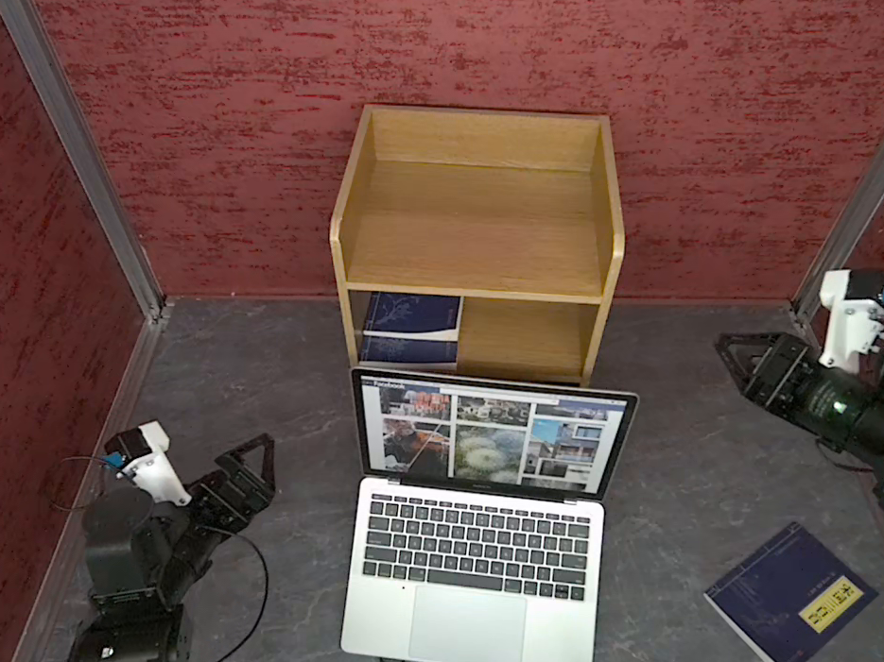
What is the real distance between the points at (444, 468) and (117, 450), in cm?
36.1
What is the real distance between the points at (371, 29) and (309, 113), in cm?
15.4
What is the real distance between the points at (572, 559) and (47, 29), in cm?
95.9
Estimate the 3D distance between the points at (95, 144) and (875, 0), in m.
1.086
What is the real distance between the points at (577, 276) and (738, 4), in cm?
41.9
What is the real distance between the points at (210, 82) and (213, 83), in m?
0.004
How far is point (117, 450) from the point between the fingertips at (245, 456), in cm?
14.2
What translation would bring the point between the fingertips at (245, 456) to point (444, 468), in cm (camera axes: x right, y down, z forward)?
22.1, 2.5, 7.2
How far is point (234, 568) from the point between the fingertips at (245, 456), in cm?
25.3
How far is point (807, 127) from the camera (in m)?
1.005
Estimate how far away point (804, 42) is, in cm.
91.1
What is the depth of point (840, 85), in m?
0.954
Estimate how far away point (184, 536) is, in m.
0.634
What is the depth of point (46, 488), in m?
0.964
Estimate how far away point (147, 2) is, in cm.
86.8
